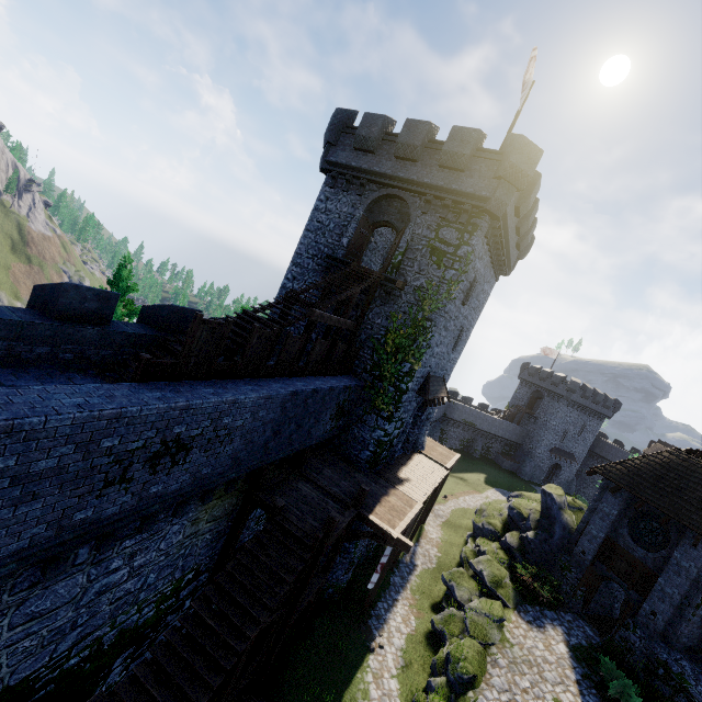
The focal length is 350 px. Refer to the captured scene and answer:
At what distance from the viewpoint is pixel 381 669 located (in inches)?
572

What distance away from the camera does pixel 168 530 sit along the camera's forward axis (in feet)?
31.9

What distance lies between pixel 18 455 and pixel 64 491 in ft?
4.05

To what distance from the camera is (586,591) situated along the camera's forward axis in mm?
19578

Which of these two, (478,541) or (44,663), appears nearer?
(44,663)

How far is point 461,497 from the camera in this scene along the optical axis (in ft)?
118

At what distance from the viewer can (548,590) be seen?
19.2 m

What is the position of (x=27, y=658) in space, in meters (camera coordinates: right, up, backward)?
(-6.79, -6.47, -7.38)

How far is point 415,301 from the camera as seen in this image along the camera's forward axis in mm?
17562

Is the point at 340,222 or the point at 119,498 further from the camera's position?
the point at 340,222

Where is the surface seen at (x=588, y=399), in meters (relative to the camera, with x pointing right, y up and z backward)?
(36.96, -7.60, -54.62)

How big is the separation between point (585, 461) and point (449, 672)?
60.9 meters

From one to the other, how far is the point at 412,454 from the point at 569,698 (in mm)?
12846

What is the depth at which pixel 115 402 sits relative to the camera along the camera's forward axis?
6.25 m

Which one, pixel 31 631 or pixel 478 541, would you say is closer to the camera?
pixel 31 631

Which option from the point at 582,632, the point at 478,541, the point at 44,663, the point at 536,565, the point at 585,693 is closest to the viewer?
the point at 44,663

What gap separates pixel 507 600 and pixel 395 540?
34.1 ft

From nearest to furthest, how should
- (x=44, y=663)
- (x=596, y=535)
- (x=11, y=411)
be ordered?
(x=11, y=411) → (x=44, y=663) → (x=596, y=535)

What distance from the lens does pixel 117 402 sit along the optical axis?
6.28 metres

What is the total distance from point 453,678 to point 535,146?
73.6 feet

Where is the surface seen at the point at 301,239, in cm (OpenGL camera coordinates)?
(-299, 667, -2102)

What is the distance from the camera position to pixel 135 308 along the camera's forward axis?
22.0 meters

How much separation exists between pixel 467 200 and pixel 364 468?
1402cm
